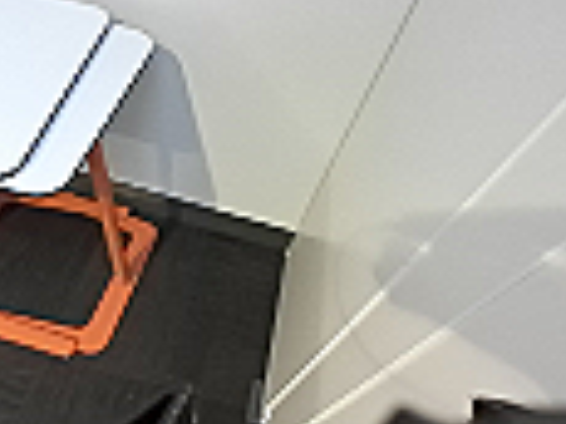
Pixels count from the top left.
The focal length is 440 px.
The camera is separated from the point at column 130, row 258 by 125cm.
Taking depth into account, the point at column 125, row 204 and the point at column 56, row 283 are 32cm apart.
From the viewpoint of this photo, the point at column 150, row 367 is 108cm away.
